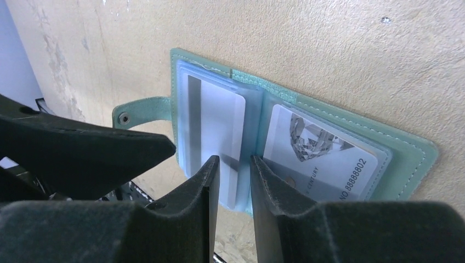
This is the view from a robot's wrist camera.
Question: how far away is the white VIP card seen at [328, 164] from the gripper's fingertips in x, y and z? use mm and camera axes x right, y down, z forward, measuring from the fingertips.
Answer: 45, -2, -36

